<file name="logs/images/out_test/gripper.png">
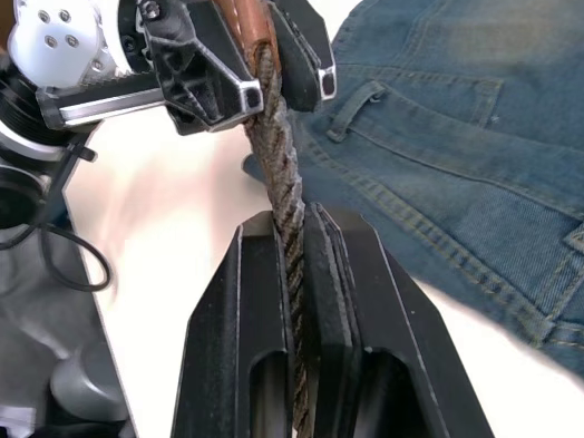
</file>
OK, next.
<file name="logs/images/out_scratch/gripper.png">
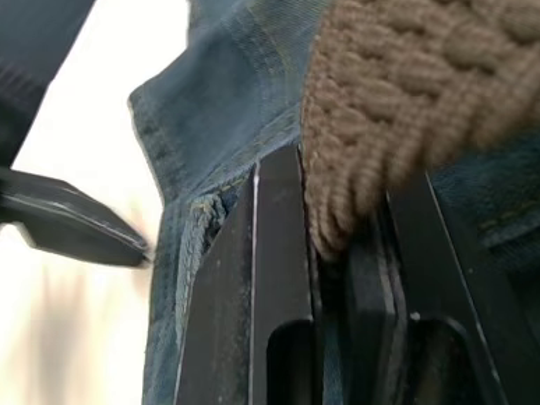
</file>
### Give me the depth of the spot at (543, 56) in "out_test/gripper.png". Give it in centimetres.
Approx. 27.6 cm.

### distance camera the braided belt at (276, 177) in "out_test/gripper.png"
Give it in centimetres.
Approx. 8.0 cm.

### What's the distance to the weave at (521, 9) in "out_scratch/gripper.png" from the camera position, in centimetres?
Approx. 5.4 cm.

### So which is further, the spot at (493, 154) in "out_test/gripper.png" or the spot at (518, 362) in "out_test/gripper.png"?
The spot at (493, 154) in "out_test/gripper.png".

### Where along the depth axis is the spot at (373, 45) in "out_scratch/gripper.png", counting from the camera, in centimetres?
Approx. 6.3 cm.

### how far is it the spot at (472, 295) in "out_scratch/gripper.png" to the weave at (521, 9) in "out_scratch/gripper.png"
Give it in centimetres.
Approx. 3.1 cm.

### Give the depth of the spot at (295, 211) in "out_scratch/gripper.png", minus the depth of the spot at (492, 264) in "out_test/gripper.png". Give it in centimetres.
-14.9 cm.

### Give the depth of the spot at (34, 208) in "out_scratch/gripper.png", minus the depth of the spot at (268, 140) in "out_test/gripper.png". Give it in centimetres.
10.6 cm.

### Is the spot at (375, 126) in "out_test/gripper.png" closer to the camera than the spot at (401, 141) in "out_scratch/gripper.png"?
No.

